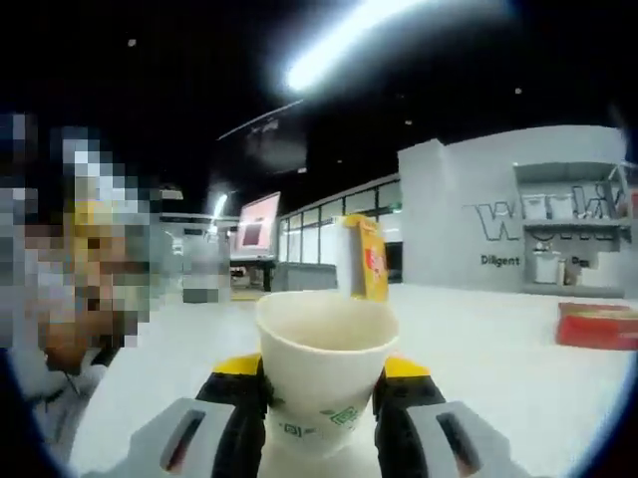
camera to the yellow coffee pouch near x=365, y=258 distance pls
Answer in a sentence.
Relative to the camera, the yellow coffee pouch near x=365, y=258 sits at a depth of 50cm.
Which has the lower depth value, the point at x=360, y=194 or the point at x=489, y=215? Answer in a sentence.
Comparing how far the point at x=360, y=194 and the point at x=489, y=215 are from the camera, the nearer is the point at x=489, y=215.
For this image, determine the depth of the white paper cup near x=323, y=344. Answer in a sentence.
From the lens, the white paper cup near x=323, y=344 is about 11cm away.
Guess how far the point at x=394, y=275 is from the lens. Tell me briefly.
Measured from the camera, the point at x=394, y=275 is 291cm away.
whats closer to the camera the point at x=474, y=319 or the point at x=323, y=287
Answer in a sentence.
Comparing the point at x=474, y=319 with the point at x=323, y=287, the nearer to the camera is the point at x=474, y=319.
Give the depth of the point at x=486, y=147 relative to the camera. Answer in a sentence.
The camera sees the point at x=486, y=147 at a depth of 181cm.
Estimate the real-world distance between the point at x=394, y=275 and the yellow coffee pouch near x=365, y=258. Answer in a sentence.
The segment joining the point at x=394, y=275 and the yellow coffee pouch near x=365, y=258 has a length of 260cm.
